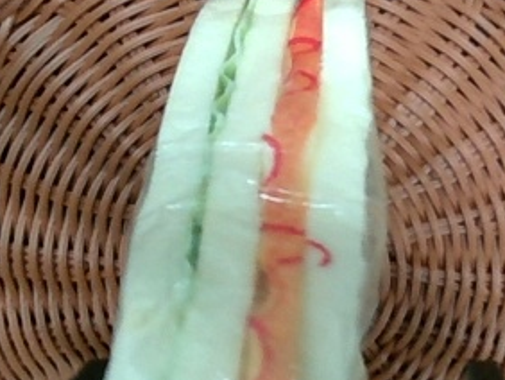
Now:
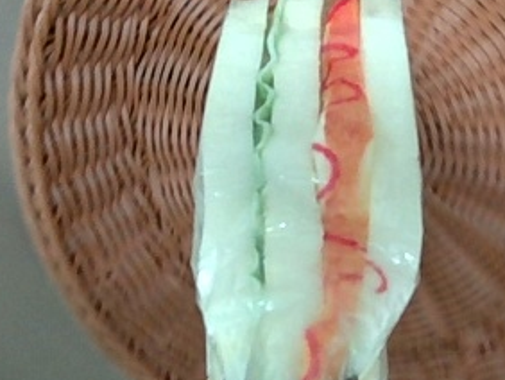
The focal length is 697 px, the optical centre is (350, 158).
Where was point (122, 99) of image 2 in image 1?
out of view
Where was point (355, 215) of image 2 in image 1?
moved
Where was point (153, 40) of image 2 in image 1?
out of view
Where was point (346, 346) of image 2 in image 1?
moved
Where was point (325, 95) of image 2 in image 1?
moved
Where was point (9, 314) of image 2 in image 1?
out of view
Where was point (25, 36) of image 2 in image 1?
out of view
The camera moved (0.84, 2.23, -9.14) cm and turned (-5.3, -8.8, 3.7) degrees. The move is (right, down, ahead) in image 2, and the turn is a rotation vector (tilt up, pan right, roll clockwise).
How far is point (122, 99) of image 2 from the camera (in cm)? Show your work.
Match in image 1: out of view, so can't triangulate
Depth by eye ~ 32.7 cm
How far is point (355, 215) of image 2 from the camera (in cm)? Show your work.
Match in image 1: it moved, so can't triangulate
Depth by eye ~ 15.0 cm
